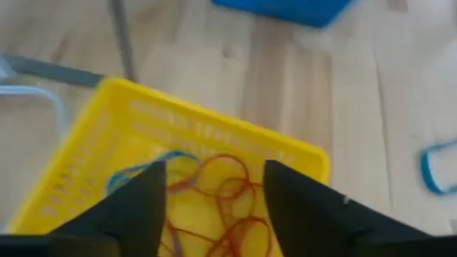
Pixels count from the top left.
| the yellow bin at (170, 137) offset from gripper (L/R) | left: 2.6 cm |
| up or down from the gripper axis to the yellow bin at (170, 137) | down |
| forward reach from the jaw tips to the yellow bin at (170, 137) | 11.1 cm |
